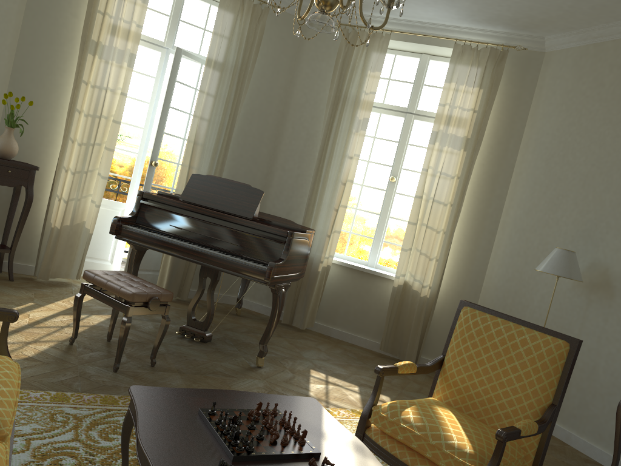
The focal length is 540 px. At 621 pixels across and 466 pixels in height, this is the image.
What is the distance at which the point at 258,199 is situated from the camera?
14.7ft

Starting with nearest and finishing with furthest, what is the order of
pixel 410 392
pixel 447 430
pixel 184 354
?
pixel 447 430 → pixel 184 354 → pixel 410 392

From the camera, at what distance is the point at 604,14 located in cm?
463

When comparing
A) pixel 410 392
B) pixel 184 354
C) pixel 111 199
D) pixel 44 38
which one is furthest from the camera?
pixel 111 199

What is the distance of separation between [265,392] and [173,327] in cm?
143

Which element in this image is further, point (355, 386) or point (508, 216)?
point (508, 216)

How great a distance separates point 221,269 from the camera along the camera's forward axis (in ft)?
13.8

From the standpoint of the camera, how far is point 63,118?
543 centimetres

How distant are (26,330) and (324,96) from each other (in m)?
3.95

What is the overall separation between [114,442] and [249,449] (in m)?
1.15

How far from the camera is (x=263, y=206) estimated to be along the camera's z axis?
21.2ft

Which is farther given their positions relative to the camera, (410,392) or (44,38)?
(44,38)

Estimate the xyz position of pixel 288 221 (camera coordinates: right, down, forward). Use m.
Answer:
(-0.22, -0.12, 5.40)

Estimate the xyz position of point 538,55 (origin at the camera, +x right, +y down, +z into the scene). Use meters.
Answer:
(2.34, -1.82, 5.52)

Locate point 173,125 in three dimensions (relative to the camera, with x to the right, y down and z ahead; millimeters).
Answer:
(-1523, -1192, 5989)

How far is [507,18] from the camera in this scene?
17.0 ft

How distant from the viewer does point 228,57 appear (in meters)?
5.86

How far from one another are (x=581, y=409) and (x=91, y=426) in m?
3.76

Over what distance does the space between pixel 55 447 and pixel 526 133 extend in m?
4.96

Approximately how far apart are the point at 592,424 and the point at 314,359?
2.37m

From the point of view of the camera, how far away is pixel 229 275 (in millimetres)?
6434

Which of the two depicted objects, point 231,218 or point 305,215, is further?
point 305,215

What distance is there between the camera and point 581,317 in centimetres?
457
